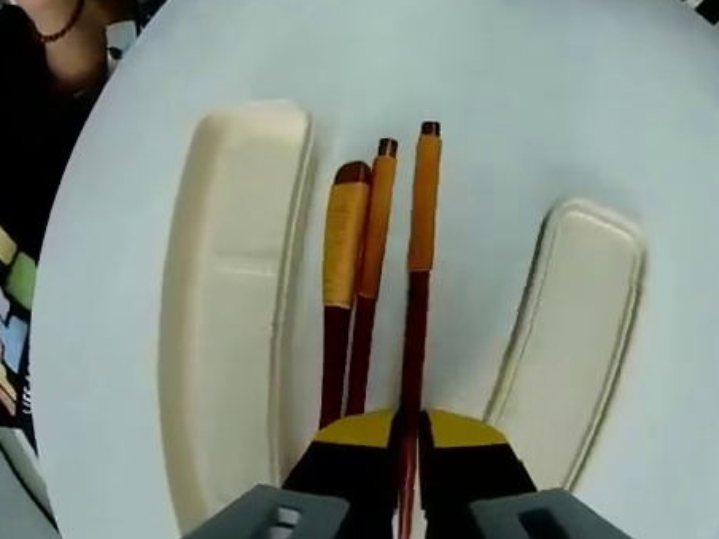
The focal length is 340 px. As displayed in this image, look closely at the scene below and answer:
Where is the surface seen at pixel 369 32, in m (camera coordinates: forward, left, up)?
(0.138, -0.001, 0.118)

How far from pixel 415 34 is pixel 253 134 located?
9.2cm

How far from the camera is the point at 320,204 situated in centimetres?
13.0

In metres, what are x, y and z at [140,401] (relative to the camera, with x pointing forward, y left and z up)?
(0.134, 0.113, -0.066)

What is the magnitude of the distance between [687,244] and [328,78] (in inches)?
7.76

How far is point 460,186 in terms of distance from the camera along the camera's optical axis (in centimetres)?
12.5

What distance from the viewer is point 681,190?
110 mm

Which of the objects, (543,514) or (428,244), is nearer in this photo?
(543,514)

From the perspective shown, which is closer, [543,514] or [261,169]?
[543,514]

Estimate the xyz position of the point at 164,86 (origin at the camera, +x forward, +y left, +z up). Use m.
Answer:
(0.152, 0.119, 0.103)

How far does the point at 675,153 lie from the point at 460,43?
132 mm

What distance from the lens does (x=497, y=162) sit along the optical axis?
0.407 feet

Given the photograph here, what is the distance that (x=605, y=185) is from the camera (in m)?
0.117

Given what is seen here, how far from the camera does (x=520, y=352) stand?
11.5cm

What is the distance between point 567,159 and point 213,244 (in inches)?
6.14

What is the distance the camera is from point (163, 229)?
140 millimetres

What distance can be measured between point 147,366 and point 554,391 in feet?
0.597

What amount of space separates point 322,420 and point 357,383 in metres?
0.020

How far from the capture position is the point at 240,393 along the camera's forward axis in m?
0.125

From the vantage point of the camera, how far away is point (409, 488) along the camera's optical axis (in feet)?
0.371
